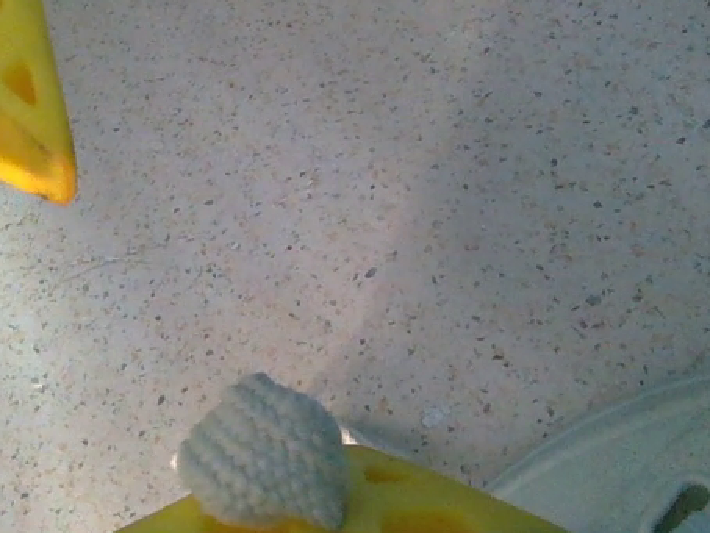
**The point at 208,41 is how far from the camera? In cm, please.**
Around 35.0 centimeters.

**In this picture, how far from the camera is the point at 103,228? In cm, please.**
Roughly 31.4 centimeters from the viewpoint.

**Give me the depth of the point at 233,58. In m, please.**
Its depth is about 0.337 meters.

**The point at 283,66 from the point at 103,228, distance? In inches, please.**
roughly 5.0 inches

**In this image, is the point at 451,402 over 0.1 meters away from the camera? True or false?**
true

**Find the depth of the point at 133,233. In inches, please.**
Estimated at 12.1 inches.

